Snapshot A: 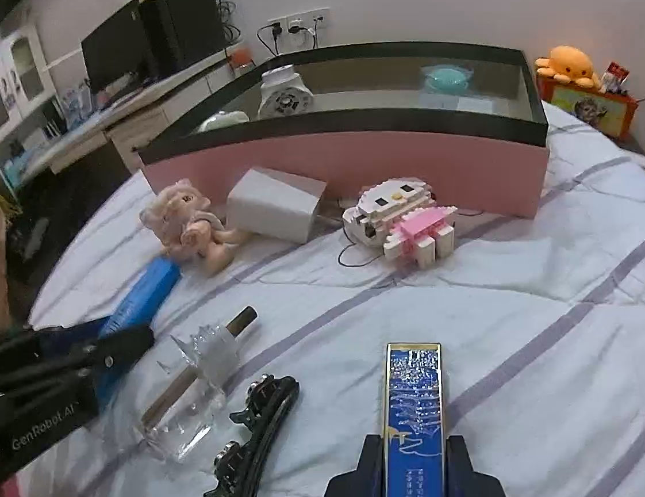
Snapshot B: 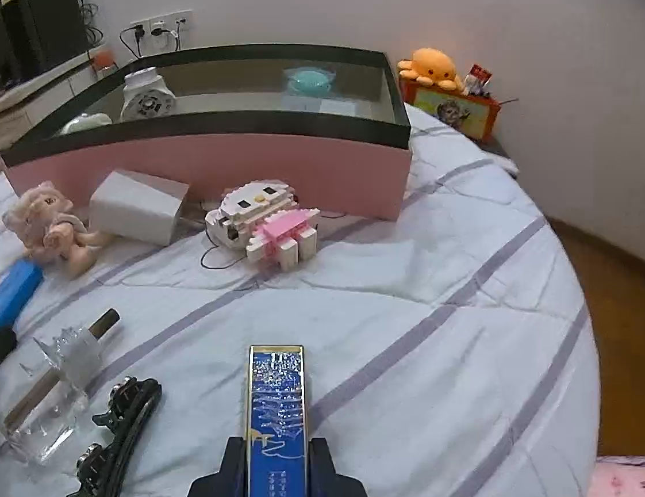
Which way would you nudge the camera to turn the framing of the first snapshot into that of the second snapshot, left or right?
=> right
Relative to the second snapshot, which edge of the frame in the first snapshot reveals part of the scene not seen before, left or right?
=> left
